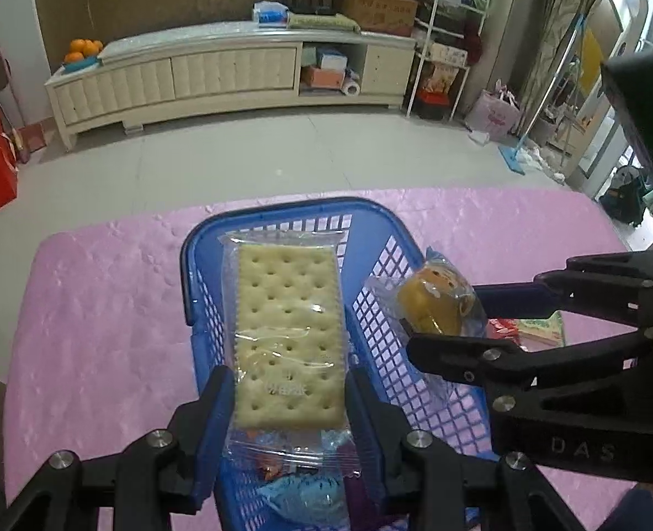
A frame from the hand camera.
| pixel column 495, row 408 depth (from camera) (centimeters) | 8 |
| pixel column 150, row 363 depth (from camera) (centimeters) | 29 |
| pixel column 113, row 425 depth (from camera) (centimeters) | 25 |
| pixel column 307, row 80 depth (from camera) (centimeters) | 145 |
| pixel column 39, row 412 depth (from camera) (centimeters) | 23 |
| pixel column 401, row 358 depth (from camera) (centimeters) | 29 |
